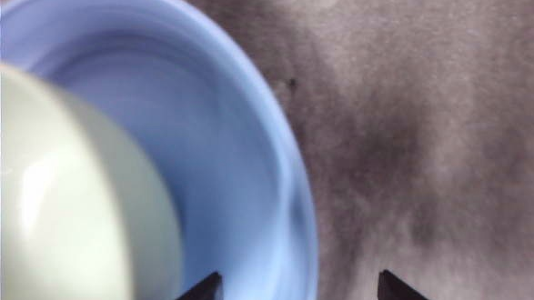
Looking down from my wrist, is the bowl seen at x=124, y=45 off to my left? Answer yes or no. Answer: Yes.
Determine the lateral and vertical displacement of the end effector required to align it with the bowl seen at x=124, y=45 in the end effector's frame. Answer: It's 76mm to the left and 65mm up in the gripper's frame.
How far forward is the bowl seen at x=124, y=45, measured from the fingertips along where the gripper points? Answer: About 84mm along the axis.
